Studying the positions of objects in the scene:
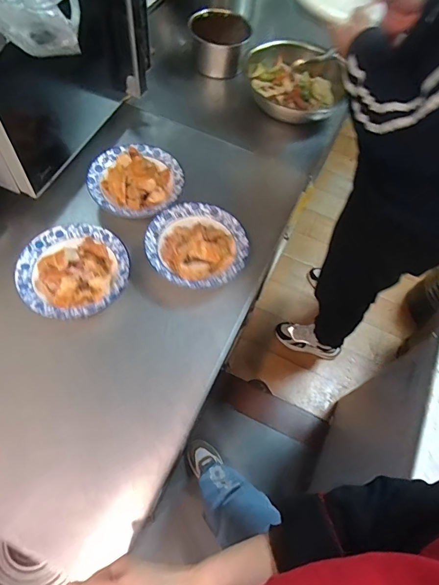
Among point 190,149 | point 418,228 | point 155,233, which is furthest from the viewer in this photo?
point 190,149

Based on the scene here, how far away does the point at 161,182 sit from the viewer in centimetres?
71.2

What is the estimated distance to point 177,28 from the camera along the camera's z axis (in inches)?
42.63

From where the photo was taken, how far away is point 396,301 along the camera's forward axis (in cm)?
141.5

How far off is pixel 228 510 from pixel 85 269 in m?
0.563

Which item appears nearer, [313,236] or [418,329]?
[418,329]

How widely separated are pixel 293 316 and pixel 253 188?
778 mm

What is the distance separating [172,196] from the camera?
0.701m

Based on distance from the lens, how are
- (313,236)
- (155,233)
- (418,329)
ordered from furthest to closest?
(313,236) > (418,329) > (155,233)

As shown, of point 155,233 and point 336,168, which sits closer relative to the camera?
point 155,233

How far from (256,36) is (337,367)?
1067 millimetres

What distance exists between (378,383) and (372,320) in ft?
1.272

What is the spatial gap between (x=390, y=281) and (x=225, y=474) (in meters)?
0.684

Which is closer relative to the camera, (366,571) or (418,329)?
(366,571)

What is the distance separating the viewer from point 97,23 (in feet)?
2.237

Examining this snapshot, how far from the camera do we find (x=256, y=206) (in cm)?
83.1

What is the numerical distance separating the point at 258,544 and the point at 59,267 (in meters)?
0.452

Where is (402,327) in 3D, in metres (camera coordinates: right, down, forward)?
(0.673, 0.127, 1.425)

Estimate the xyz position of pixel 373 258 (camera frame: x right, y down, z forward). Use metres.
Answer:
(0.349, -0.077, 0.881)

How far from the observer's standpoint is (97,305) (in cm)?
58.5

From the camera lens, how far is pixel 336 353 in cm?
134.0

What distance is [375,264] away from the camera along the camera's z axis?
2.933 ft

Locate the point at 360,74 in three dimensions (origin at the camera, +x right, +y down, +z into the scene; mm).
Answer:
(223, -344, 613)
